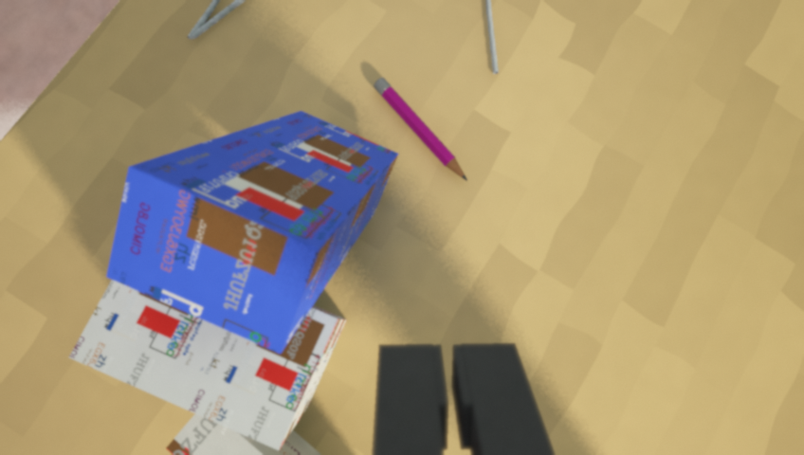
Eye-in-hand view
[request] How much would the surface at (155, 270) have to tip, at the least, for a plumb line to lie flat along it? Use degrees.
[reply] 58
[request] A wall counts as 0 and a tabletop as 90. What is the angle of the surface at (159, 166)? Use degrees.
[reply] 32
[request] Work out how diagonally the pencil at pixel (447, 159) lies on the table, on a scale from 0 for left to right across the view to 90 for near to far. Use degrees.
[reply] 49
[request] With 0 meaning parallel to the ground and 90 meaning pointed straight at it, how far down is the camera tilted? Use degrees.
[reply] 79
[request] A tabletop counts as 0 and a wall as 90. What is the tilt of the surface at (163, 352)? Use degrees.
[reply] 0
